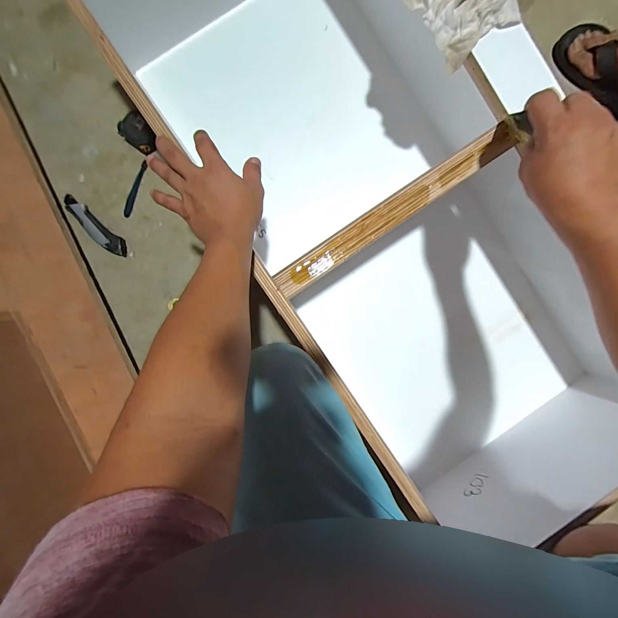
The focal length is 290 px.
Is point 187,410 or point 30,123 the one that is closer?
point 187,410

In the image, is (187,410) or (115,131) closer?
(187,410)

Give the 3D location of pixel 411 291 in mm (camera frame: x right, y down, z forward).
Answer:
(219, -38, 628)

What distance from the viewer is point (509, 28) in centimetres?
39.6

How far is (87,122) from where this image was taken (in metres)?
0.578

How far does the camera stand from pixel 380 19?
1.923 ft

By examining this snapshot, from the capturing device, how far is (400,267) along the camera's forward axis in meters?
0.623

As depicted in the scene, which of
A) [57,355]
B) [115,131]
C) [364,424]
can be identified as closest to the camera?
[364,424]

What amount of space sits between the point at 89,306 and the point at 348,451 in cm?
54.2

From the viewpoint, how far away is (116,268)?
594 millimetres

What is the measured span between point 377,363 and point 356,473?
1.075 feet

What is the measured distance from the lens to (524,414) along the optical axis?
24.98 inches

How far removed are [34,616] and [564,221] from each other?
1.523ft

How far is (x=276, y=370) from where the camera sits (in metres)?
0.348

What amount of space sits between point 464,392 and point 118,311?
0.748m

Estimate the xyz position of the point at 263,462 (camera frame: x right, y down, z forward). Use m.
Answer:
(-0.047, 0.158, 0.304)

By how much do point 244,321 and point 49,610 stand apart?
19.4 centimetres

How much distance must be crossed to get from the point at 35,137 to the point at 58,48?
18.3cm

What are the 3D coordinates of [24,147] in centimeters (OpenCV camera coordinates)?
(-54.4, -31.0, 56.3)

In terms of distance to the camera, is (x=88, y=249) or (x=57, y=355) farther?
(x=88, y=249)

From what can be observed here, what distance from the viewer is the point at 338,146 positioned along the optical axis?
61.2 cm

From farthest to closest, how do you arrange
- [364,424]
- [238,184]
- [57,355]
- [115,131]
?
[115,131] > [57,355] > [364,424] > [238,184]

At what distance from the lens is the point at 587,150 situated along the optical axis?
0.282 meters
